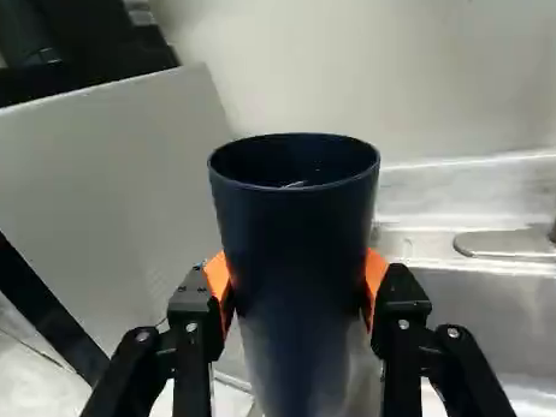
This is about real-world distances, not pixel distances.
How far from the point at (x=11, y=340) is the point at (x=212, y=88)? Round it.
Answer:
56 cm
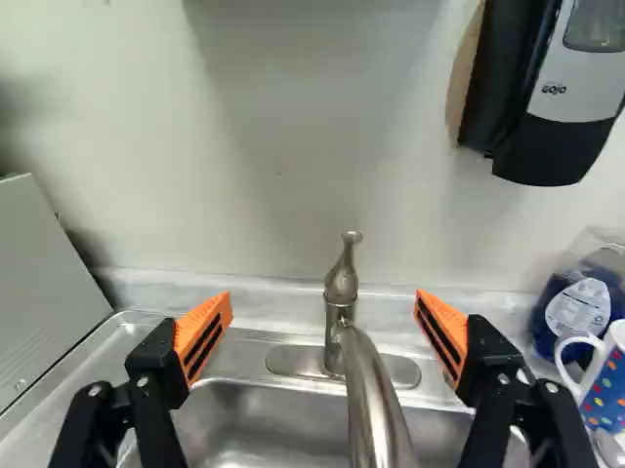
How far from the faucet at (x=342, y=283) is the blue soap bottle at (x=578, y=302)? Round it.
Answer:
33 cm
